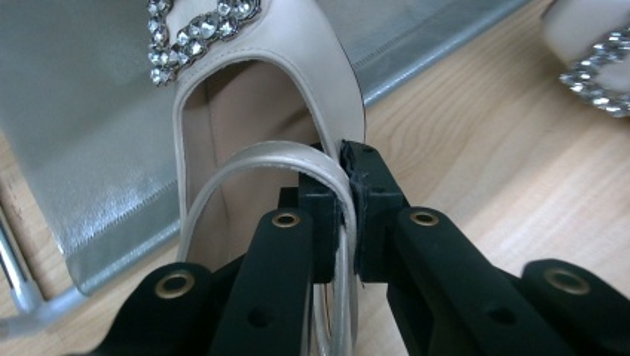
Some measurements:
Prompt: Tell me the distance from the camera to the cream shoe at [253, 95].
Response: 0.160 meters

Prompt: Work out how far the spot at pixel [161, 252] is from the camera's viewpoint.
Response: 0.186 meters

Prompt: Could you estimate how far the spot at pixel [152, 232] is from the camera?
Response: 0.181 meters

Prompt: Give me the range from the camera to the spot at pixel [360, 328].
Response: 0.172 meters

Prompt: Looking at this photo, is the spot at pixel [421, 162] or the spot at pixel [437, 215] farther from where the picture was taken?
Response: The spot at pixel [421, 162]

Prompt: What depth does the camera see the spot at pixel [55, 95] at?
Response: 0.206 meters

Prompt: Find the depth of the spot at pixel [109, 196].
Response: 0.190 meters

